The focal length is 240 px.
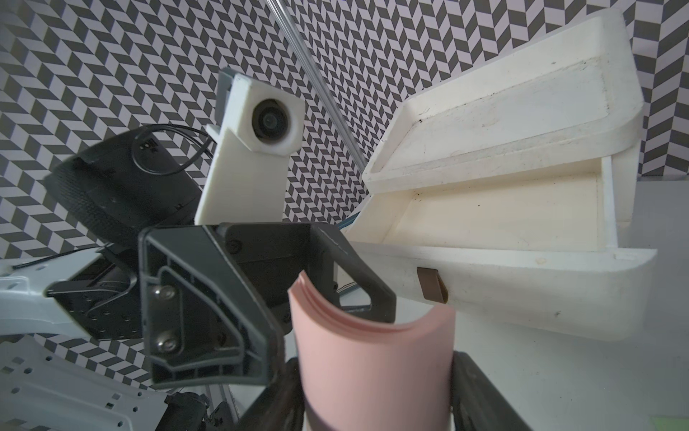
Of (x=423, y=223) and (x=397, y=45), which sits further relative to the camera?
(x=397, y=45)

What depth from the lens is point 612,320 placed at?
6.10 inches

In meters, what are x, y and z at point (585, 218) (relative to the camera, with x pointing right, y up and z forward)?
(0.204, 0.007, 0.220)

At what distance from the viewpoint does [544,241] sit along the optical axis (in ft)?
0.743

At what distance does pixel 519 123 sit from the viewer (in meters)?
0.254

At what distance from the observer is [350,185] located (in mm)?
904

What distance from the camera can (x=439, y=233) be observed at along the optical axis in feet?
1.002

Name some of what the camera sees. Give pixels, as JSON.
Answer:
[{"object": "bent salmon pink sticky note", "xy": [372, 358]}]

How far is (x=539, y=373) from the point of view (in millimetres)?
287

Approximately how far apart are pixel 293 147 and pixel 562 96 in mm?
280

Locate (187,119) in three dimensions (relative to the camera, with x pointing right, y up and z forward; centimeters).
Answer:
(-42.3, 23.9, 57.5)

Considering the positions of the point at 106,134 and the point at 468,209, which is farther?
the point at 106,134

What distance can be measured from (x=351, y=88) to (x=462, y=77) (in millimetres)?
443

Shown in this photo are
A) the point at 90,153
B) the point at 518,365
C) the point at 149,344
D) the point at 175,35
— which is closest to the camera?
the point at 149,344

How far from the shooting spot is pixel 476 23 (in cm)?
43.8

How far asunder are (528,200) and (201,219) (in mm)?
304

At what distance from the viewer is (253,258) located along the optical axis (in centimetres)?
14.1

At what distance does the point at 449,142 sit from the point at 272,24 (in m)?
0.670
